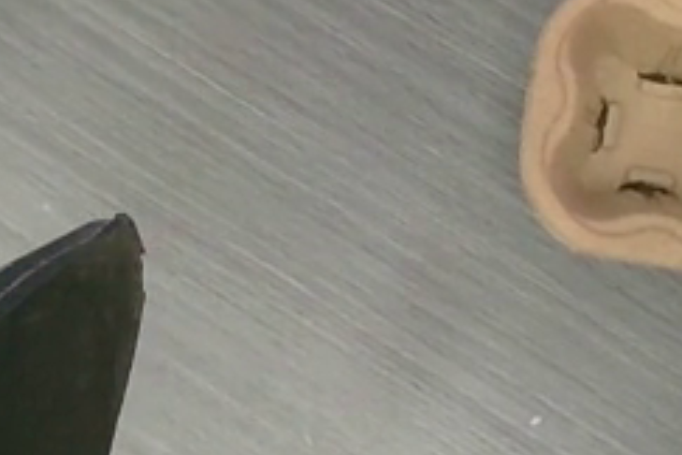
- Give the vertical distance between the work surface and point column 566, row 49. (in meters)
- ~0.064 m
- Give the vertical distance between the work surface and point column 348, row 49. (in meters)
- ~0.000 m
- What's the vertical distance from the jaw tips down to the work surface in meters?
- ~0.308 m
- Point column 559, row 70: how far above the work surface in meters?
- ~0.064 m
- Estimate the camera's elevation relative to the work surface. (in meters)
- ~0.458 m
